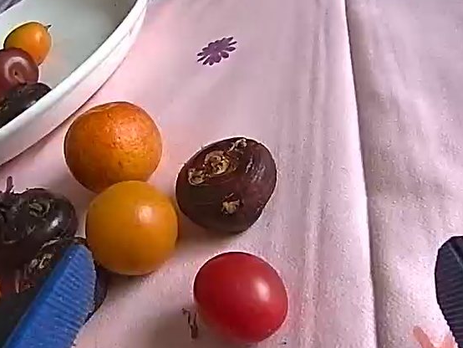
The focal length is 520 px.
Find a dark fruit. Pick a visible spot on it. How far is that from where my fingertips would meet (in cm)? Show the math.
Where the fingertips would meet: pixel (271, 250), depth ≈ 12.9 cm
Dark fruit: pixel (223, 189), depth ≈ 19.2 cm
Forward = object depth - fingertip depth = 19.2 - 12.9 = 6.3 cm
Right of the fingertips ≈ -1.7 cm
Down from the fingertips ≈ -0.6 cm
Straight-line distance = sqrt(forward^2 + right^2 + down^2) = sqrt(6.3^2 + (-1.7)^2 + (-0.6)^2) = 6.6 cm
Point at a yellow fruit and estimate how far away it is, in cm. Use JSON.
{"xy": [130, 219], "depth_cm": 18.2}
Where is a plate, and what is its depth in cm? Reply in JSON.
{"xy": [94, 12], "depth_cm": 42.5}
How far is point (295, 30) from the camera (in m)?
0.294
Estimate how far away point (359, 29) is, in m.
0.269
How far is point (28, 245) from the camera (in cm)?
20.2
